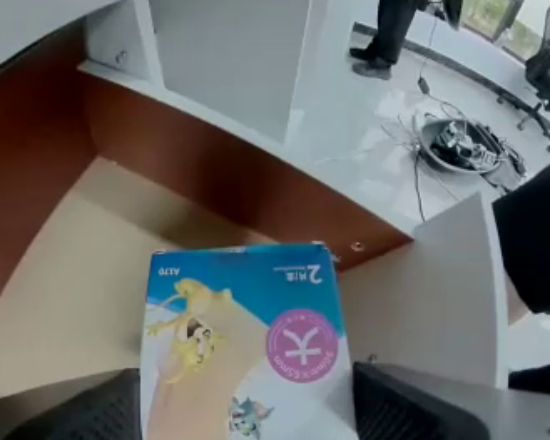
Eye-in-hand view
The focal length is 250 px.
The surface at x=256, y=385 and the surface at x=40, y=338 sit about 18.1 cm from each other.
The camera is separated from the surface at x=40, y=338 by 13.0 cm.
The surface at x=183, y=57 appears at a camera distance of 64.6 cm.
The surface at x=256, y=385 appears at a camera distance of 7.5 cm.
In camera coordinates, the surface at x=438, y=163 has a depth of 97.9 cm.
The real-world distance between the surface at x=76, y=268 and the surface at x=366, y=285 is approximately 23.9 cm.
